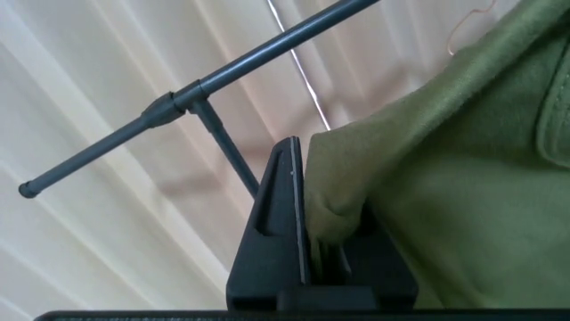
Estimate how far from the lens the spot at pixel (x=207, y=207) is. 689 millimetres
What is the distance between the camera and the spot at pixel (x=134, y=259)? 744 millimetres
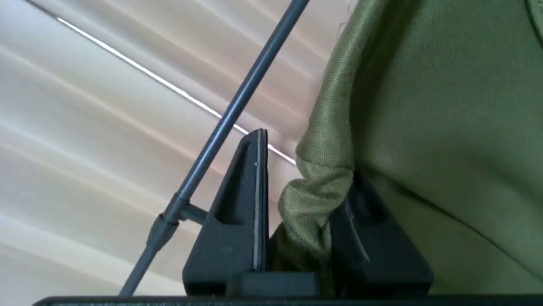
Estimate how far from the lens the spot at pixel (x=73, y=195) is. 563 millimetres
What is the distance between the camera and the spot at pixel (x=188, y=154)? 627 millimetres
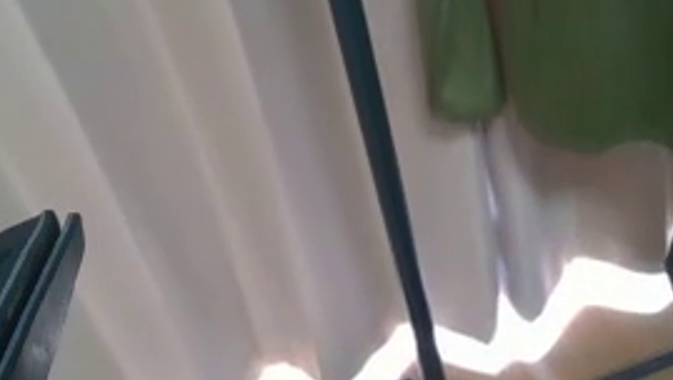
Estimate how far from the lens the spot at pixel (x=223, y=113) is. 860 millimetres
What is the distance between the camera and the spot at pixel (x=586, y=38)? 697 millimetres
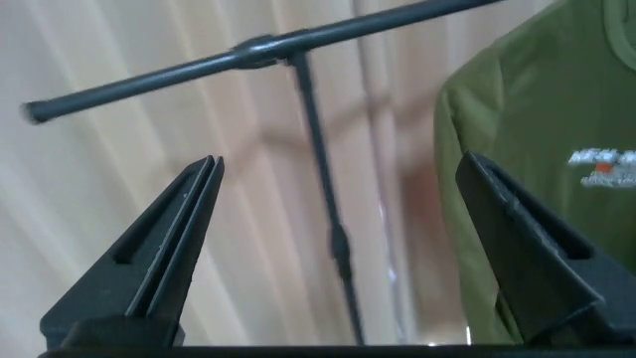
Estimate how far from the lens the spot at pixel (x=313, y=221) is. 762 millimetres
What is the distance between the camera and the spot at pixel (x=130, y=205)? 637 millimetres
